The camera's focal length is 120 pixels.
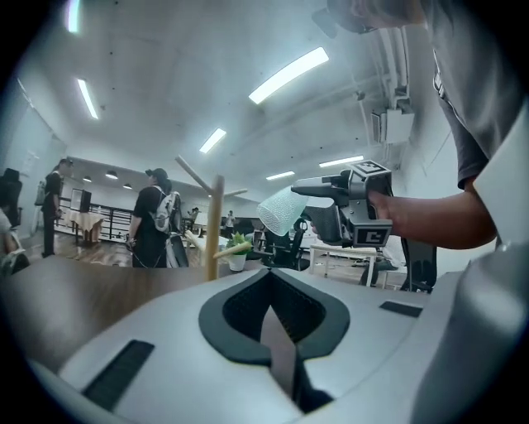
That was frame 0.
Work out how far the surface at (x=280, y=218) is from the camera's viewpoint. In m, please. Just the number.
0.23

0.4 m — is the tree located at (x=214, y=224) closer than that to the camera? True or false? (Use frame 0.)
true

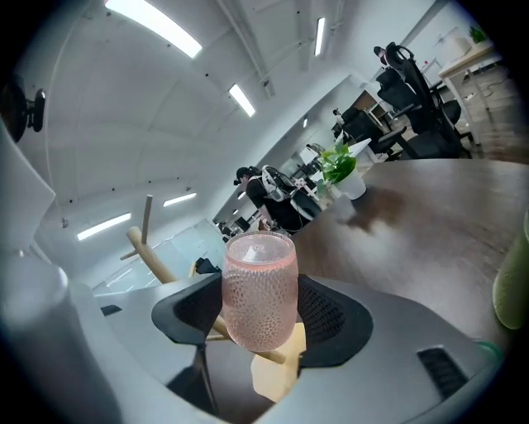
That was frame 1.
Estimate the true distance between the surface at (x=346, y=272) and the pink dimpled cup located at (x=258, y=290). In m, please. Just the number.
0.26

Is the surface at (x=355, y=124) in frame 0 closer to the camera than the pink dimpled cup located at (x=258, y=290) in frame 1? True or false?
false

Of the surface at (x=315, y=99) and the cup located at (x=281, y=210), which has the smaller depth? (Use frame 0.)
cup located at (x=281, y=210)

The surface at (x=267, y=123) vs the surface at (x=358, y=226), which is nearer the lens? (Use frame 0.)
surface at (x=358, y=226)

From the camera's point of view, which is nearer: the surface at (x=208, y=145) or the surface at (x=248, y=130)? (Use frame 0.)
surface at (x=208, y=145)

